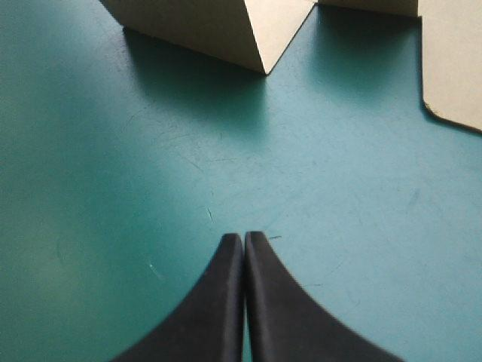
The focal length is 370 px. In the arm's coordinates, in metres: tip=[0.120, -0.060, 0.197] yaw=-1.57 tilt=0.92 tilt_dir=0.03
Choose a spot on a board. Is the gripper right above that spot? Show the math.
Board: at (452, 60)
Going straight down, the gripper lands at: (254, 326)
Offset right in the picture ≈ 0.182 m
Offset up in the picture ≈ 0.206 m
Picture right, in the arm's axes = (cos(yaw), sin(yaw)) = (cos(-1.57), sin(-1.57)) = (0.001, -1.000)
Picture up, in the arm's axes = (-sin(yaw), cos(yaw)) = (1.000, 0.001)
Move = offset right · picture right + offset up · picture up = 0.182 · (0.001, -1.000) + 0.206 · (1.000, 0.001) = (0.206, -0.182) m
Goal = tip + move = (0.120, -0.060) + (0.206, -0.182) = (0.326, -0.242) m
Length of the move = √(0.206² + (-0.182)²) = 0.275 m
Lined up (within 0.02 m)? 0.275 ≥ 0.02, so no
